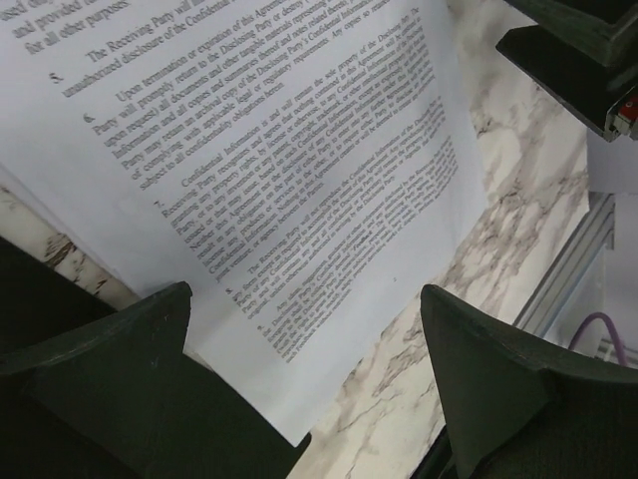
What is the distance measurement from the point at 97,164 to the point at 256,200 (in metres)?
0.061

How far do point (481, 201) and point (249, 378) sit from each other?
0.203 meters

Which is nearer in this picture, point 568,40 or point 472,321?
point 472,321

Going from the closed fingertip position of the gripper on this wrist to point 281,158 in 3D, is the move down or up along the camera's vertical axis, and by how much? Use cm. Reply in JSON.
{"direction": "up", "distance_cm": 5.6}

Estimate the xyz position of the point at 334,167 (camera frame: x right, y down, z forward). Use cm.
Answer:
(0.6, -3.7, 18.7)

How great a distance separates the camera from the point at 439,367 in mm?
127

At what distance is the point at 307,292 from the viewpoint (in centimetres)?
19.5

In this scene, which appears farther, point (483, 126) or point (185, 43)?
point (483, 126)

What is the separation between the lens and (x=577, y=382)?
0.193 ft

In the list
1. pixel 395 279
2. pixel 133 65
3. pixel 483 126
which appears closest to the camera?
pixel 133 65

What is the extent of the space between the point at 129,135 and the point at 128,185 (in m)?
0.016

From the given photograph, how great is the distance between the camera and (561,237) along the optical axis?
0.406 m

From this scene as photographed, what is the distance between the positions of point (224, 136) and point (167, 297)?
0.064 m

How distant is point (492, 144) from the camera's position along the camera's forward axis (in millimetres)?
275

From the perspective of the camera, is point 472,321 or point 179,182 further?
point 179,182

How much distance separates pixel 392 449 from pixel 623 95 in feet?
0.871

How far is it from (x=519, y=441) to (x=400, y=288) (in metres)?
0.169

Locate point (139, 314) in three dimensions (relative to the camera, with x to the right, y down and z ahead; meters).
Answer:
(-0.052, 0.020, 0.110)

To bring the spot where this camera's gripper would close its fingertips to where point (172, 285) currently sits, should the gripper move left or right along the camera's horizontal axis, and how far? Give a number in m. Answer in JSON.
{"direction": "left", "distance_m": 0.048}

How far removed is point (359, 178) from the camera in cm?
19.9

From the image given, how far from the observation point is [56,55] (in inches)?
4.38

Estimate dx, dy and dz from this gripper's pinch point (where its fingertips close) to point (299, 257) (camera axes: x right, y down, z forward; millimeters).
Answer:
(-4, -12, 38)

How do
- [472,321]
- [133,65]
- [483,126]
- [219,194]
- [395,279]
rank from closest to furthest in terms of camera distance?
[472,321]
[133,65]
[219,194]
[395,279]
[483,126]

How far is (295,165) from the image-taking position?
172 mm

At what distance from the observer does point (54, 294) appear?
0.409 feet

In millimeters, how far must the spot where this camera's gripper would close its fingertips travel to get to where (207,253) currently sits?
42

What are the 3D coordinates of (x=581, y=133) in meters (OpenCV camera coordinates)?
(0.251, -0.107, 0.374)
